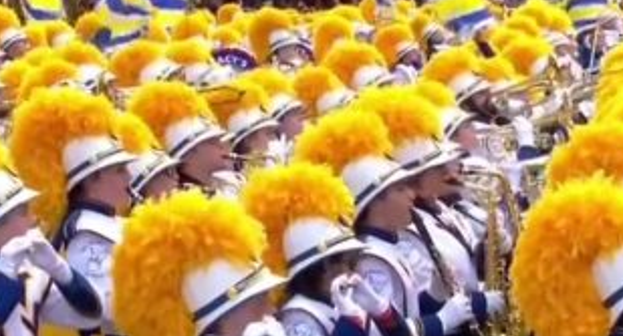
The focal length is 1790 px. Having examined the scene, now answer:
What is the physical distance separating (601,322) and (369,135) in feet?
5.78

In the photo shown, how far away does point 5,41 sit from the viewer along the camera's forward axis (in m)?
12.4

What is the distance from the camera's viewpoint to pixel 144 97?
7.39 meters

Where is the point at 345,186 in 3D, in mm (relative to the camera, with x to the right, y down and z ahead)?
(105, 55, 5473)

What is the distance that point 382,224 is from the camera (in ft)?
19.0

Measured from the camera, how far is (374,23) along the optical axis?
15831 mm

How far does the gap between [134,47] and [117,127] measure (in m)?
3.93

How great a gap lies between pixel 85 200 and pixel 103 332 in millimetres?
489

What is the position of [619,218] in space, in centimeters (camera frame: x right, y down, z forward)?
(74, 12, 432)

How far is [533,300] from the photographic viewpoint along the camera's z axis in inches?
177

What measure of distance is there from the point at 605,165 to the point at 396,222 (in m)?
0.69

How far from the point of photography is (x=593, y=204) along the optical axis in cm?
437

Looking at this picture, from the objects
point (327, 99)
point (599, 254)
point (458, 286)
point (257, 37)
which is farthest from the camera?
point (257, 37)

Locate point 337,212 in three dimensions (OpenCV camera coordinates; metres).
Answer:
(0.07, 0.13, 5.07)

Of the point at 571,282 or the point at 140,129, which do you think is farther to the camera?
the point at 140,129

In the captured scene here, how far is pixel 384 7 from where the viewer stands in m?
19.8

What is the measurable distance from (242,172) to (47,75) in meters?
1.51

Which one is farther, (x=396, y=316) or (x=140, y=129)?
(x=140, y=129)

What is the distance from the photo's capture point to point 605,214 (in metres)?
4.34

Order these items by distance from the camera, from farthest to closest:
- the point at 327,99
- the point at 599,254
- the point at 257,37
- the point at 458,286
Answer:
the point at 257,37
the point at 327,99
the point at 458,286
the point at 599,254

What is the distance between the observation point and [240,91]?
27.5 ft

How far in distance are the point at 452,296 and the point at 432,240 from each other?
0.96 feet

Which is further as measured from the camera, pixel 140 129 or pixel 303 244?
pixel 140 129
